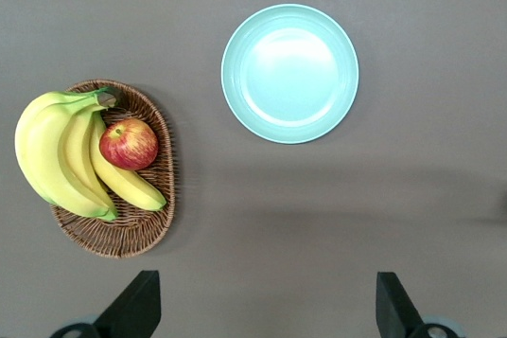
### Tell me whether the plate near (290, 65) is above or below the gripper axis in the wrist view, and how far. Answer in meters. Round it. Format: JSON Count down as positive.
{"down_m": -0.14}

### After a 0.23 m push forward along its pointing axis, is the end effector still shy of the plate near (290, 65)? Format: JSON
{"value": true}

